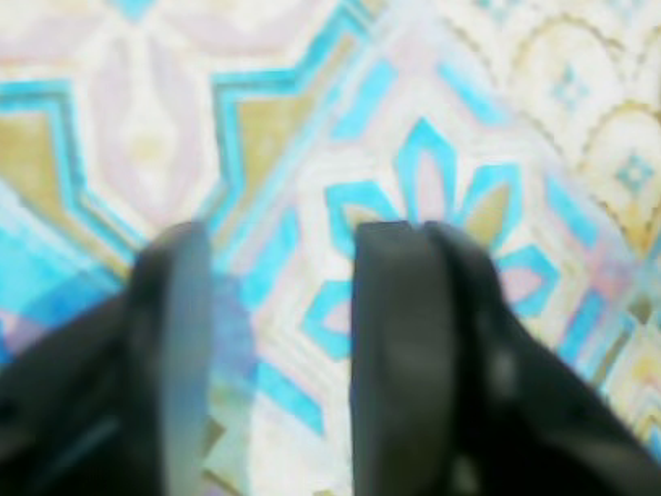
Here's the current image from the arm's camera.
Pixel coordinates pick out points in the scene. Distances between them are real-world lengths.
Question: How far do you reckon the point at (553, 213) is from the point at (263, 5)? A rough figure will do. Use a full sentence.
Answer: In the real scene, the point at (553, 213) and the point at (263, 5) are separated by 85 millimetres, point to point.

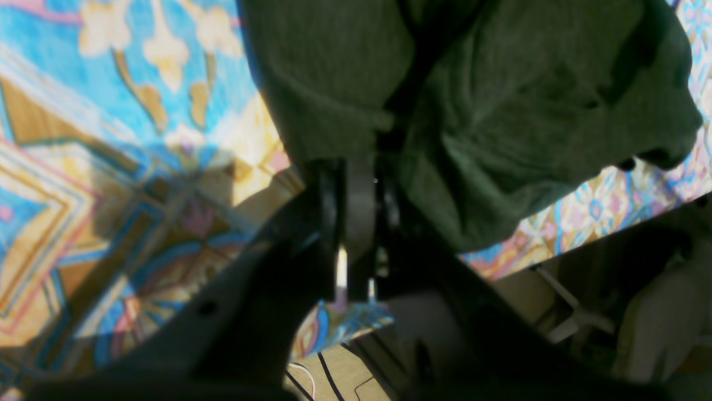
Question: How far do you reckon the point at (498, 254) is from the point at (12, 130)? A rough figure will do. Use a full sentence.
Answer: In the real scene, the point at (498, 254) and the point at (12, 130) are separated by 217 millimetres, point to point.

